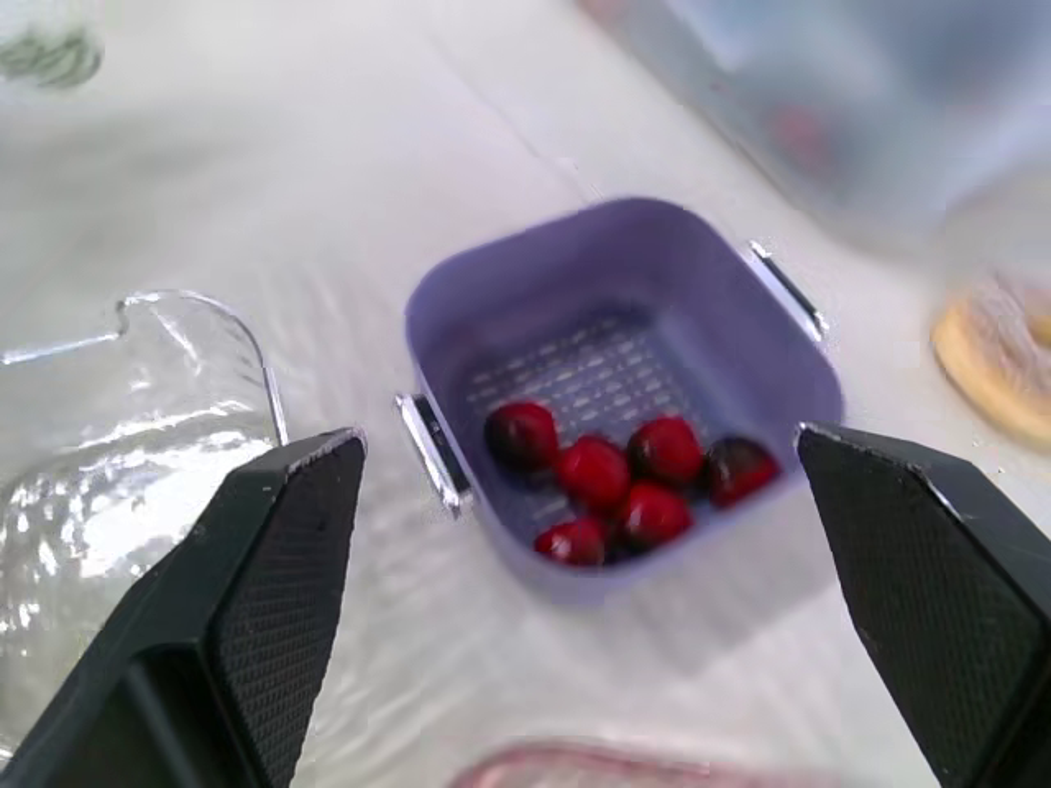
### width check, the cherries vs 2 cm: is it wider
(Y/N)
Y

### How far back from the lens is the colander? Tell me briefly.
Its depth is about 31.6 cm.

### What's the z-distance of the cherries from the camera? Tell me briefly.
Approximately 26.4 cm.

